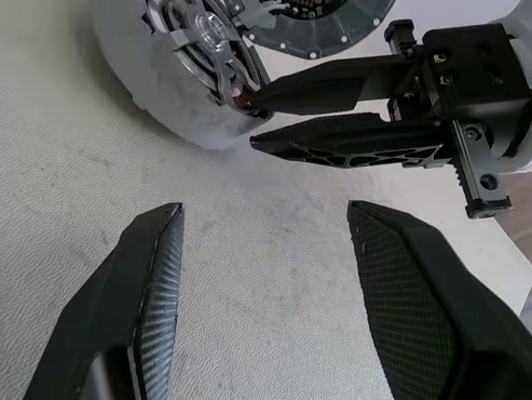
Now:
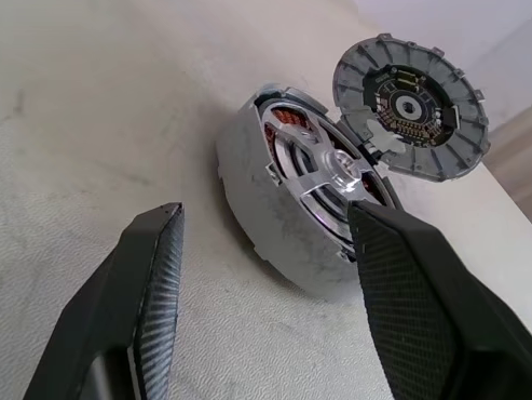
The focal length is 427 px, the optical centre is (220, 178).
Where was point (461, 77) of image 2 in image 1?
moved
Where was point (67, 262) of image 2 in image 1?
[22, 234]
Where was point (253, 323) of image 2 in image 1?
[208, 301]
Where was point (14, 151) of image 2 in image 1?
out of view
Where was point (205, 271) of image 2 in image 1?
hidden
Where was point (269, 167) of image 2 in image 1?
moved
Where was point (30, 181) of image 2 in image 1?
out of view
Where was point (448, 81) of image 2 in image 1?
moved
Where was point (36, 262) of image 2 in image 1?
out of view
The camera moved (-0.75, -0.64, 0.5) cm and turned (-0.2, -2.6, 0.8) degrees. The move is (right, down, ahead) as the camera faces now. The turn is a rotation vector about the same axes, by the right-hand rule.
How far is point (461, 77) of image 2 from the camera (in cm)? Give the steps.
Same point in image 1: it moved, so can't triangulate
Depth ≈ 20.4 cm
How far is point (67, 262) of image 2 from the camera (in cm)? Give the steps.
Same point in image 1: (22, 234)
Lens distortion: small
Corrected for the turn = (22, 234) rotated by (0.2, 2.6, -0.8) degrees = (46, 234)
Disparity in y = 234 − 262 = -28 px
Pixels from centre = 234 − 178 = 56 px
Depth = (focal length × move down − pixels from centre × move ahead) / disparity = (427 × (-0.64) − 56 × 0.5) / (-28) = (-273.28 − 28) / (-28) = -301.28 / (-28) = 10.8 cm
